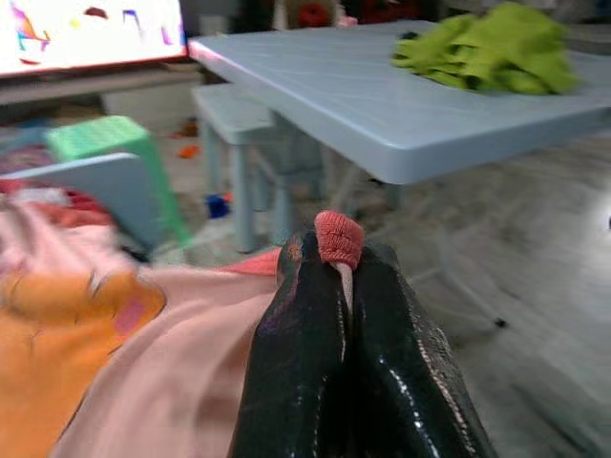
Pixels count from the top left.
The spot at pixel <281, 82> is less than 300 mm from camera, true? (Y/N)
N
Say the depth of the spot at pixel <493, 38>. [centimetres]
Roughly 56.0 cm from the viewpoint.
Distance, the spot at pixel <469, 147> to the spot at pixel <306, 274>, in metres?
Close to 0.384 m.
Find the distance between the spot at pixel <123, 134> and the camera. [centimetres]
119.4 cm.
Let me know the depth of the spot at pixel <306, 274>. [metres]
The spot at pixel <306, 274> sits about 0.073 m away.
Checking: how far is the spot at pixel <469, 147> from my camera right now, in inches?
Approximately 15.9 in.
